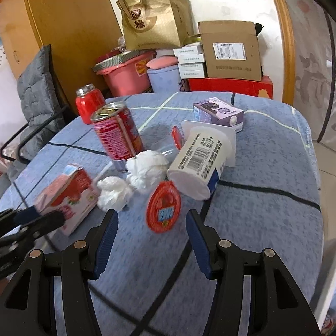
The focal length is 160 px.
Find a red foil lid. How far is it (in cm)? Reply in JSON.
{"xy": [163, 206], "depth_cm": 13.3}
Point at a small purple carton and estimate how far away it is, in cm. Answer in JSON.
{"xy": [219, 112], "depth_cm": 19.9}
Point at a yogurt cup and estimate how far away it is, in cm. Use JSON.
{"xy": [200, 161], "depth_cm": 13.1}
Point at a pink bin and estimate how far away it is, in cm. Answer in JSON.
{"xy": [126, 75], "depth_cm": 66.7}
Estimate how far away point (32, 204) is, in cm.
23.0
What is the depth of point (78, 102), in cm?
36.9
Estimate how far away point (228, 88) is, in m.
0.55
